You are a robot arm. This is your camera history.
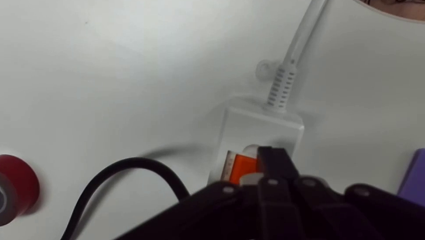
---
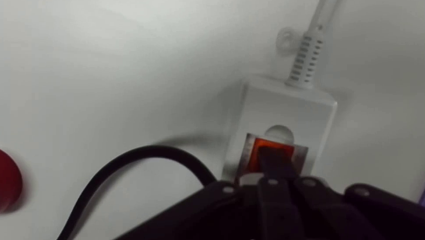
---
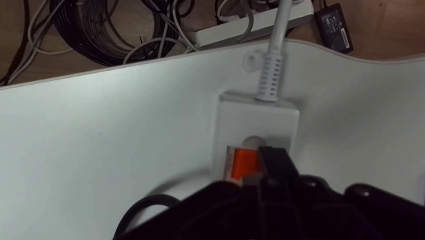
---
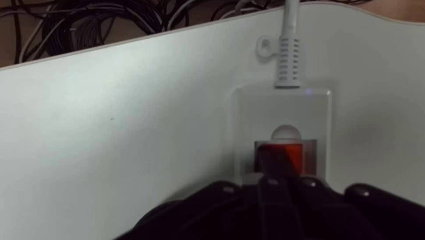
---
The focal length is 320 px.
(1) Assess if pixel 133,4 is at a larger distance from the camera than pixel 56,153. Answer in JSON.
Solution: {"answer": true}
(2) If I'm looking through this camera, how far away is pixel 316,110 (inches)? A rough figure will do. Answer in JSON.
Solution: {"answer_in": 8}
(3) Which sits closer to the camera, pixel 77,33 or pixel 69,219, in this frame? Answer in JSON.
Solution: {"answer": "pixel 69,219"}
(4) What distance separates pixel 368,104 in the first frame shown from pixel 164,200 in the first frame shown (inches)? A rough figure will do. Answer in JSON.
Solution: {"answer_in": 7}
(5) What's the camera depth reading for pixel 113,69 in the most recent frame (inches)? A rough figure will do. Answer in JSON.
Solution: {"answer_in": 8}
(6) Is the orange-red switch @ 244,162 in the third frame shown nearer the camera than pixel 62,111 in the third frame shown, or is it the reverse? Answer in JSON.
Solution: {"answer": "orange-red switch @ 244,162 in the third frame shown"}
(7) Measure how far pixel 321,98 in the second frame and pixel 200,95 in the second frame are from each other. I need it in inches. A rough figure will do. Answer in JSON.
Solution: {"answer_in": 3}
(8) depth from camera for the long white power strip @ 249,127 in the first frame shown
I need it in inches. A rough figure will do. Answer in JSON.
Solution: {"answer_in": 8}
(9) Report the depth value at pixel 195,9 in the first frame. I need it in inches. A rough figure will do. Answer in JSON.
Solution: {"answer_in": 9}
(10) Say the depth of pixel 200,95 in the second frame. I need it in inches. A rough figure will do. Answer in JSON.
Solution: {"answer_in": 8}
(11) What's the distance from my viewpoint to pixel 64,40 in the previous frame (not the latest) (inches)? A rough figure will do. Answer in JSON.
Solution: {"answer_in": 37}
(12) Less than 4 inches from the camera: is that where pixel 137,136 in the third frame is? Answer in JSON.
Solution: {"answer": false}
